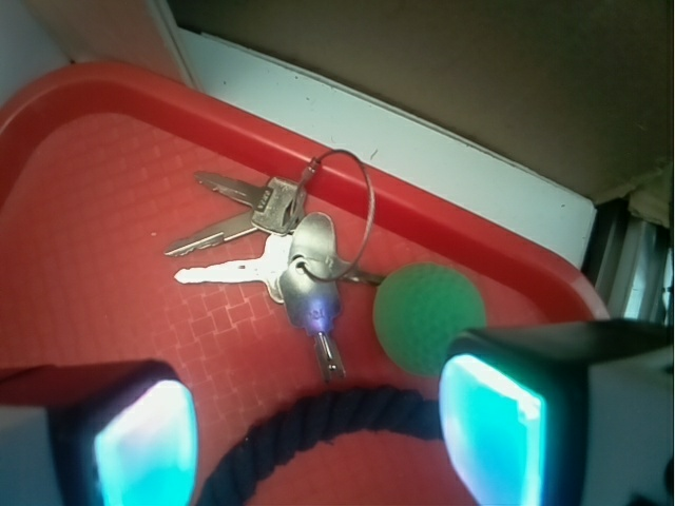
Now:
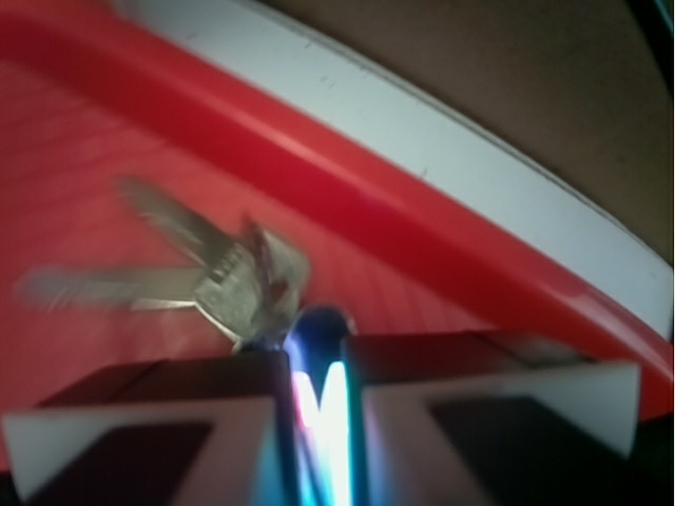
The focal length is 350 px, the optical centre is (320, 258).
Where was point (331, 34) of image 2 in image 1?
[310, 68]
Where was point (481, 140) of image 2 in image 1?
[417, 124]
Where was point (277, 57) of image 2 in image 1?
[278, 89]
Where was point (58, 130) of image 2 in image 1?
[159, 152]
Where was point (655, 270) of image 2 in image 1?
[566, 201]
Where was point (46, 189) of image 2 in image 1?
[159, 186]
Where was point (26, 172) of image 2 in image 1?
[146, 177]
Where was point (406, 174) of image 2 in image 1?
[350, 158]
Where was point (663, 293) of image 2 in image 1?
[574, 218]
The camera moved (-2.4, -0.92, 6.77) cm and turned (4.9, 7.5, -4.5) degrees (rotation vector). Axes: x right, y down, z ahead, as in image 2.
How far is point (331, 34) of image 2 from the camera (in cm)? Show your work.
Match in image 1: (310, 68)
Lens distortion: too large to triangulate
Depth ≈ 10.6 cm
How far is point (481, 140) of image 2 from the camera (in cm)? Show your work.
Match in image 1: (417, 124)
Lens distortion: small
Corrected for the turn = (417, 124) rotated by (-4.9, -7.5, 4.5) degrees = (376, 166)
Shift in x = 376 - 481 = -105 px
Pixels from centre = 376 - 320 = 56 px
Depth = (focal length · move right - pixels from centre · move ahead) / shift = (350 · (-2.4) - 56 · 6.77) / (-105) = (-840 - 379.12) / (-105) = -1219.12 / (-105) = 11.6 cm
